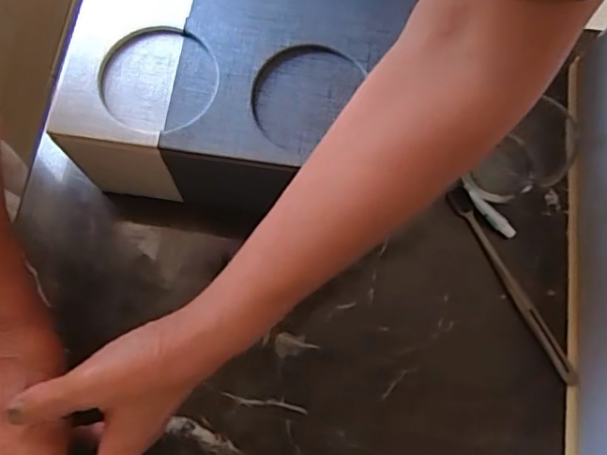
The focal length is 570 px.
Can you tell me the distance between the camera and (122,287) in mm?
492

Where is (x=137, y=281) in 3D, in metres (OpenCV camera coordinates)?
(-0.147, 0.047, 0.497)

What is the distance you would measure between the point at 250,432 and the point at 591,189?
1.145ft

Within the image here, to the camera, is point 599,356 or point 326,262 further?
point 599,356

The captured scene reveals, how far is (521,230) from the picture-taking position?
52.6 centimetres

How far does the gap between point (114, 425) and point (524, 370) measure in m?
0.338

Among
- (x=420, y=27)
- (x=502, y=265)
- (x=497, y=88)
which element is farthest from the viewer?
(x=502, y=265)

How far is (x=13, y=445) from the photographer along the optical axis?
1.136ft

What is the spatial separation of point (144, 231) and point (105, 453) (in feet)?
0.697

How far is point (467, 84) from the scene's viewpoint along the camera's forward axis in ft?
0.929

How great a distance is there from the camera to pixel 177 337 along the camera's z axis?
1.090 ft

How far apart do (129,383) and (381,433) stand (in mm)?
237

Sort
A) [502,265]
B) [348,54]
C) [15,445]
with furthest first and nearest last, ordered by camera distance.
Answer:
[502,265]
[348,54]
[15,445]

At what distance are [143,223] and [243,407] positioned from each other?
0.179 m

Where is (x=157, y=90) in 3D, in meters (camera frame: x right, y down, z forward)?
(-0.107, -0.100, 0.399)

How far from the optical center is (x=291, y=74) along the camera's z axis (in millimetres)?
406

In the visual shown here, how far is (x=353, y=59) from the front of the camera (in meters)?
0.409

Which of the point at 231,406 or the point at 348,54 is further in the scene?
the point at 231,406

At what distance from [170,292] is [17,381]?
0.161 metres

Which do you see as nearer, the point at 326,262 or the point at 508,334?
the point at 326,262

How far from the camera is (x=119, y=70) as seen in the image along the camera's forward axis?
0.399 metres

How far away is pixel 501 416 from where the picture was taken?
49.7 centimetres

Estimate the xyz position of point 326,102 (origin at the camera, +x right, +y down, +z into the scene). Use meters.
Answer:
(0.016, -0.090, 0.403)
